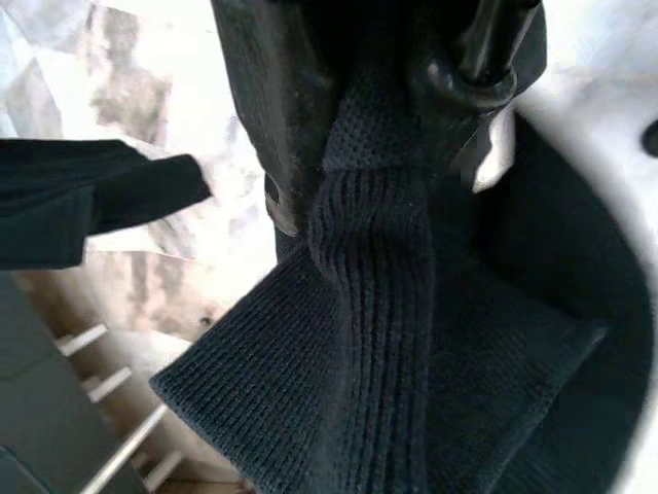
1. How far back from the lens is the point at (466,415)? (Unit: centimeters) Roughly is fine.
approximately 7 cm
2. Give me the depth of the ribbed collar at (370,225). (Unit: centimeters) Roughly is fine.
approximately 6 cm
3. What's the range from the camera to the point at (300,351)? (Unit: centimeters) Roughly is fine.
approximately 8 cm
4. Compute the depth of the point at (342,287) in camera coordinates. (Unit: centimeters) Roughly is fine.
approximately 6 cm
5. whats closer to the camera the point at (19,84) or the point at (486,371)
the point at (486,371)
